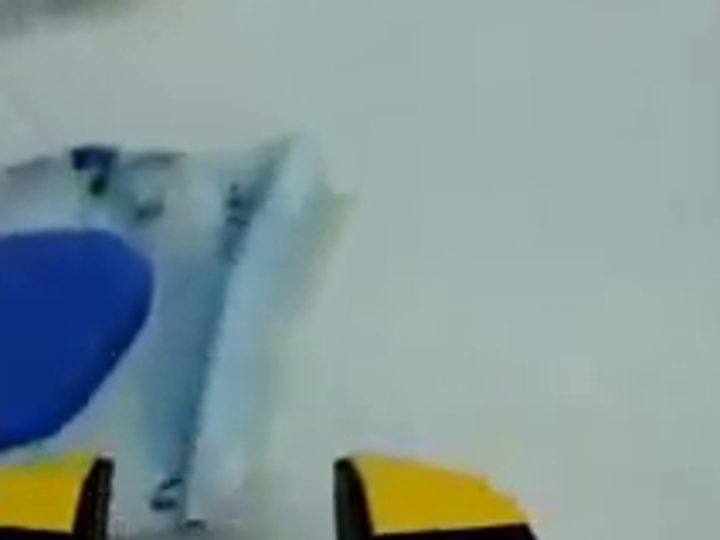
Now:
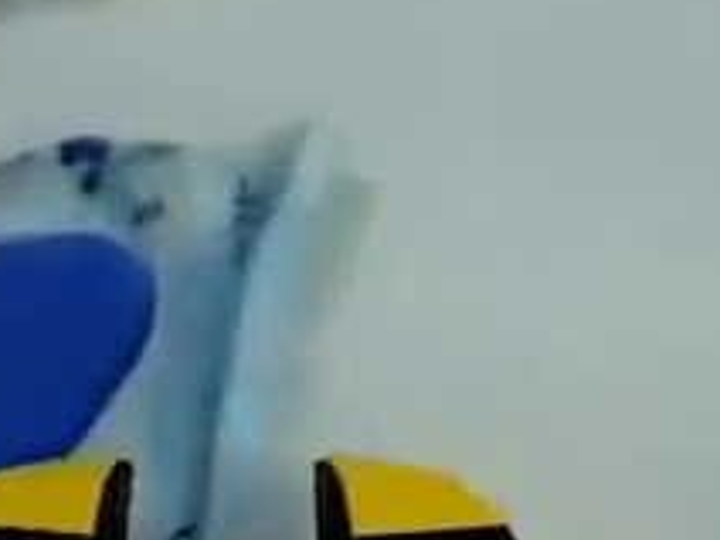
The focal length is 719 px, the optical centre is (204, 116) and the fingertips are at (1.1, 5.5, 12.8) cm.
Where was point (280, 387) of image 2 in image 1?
[261, 370]
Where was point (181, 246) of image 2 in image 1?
[176, 242]
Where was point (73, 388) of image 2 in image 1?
[74, 367]
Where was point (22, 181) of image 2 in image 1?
[37, 183]
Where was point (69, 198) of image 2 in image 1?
[78, 198]
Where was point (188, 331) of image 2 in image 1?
[180, 318]
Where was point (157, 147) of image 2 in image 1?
[161, 156]
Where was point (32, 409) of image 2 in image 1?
[35, 385]
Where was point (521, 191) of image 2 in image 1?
[476, 208]
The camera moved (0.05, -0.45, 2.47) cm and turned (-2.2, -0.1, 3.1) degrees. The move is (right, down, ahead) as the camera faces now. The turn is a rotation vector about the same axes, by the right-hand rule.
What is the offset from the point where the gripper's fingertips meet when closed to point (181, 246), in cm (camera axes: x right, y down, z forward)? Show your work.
Match in image 1: (176, 242)
Lens distortion: small
With the camera's turn undone = (176, 242) rotated by (2.2, 0.1, -3.1) degrees = (183, 215)
Parallax in y = 215 - 246 = -31 px
Pixels from centre = 215 - 116 = 99 px
Depth = (focal length * move down - pixels from centre * move ahead) / parallax = (719 * (-0.45) - 99 * 2.47) / (-31) = (-323.55 - 244.53) / (-31) = -568.08 / (-31) = 18.3 cm
Right of the camera = (x - centre x) * depth / focal length = (181 - 204) * 18.3 / 719 = -0.6 cm
Down from the camera = (y - centre y) * depth / focal length = (246 - 116) * 18.3 / 719 = 3.3 cm
Offset = (right, down, depth) - fingertips = (-0.6, 3.3, 18.3) - (1.1, 5.5, 12.8) = (-1.7, -2.2, 5.5) cm
Would the fingertips close on that exact spot? no
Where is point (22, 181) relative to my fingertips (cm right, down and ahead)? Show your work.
Match in image 1: (37, 183)
Lens distortion: small
With the camera's turn undone = (37, 183) rotated by (2.2, 0.1, -3.1) degrees = (42, 164)
Parallax in x = 42 - 22 = 20 px
Pixels from centre = 42 - 204 = -162 px
Depth = (focal length * move right - pixels from centre * move ahead) / parallax = (719 * 0.05 - (-162) * 2.47) / 20 = (35.95 - (-400.14)) / 20 = 436.09 / 20 = 21.8 cm
Right of the camera ~ -5.7 cm
Down from the camera ~ 2.0 cm
Offset = (right, down, depth) - fingertips = (-5.7, 2.0, 21.8) - (1.1, 5.5, 12.8) = (-6.8, -3.5, 9.0) cm
Would the fingertips close on that exact spot? no
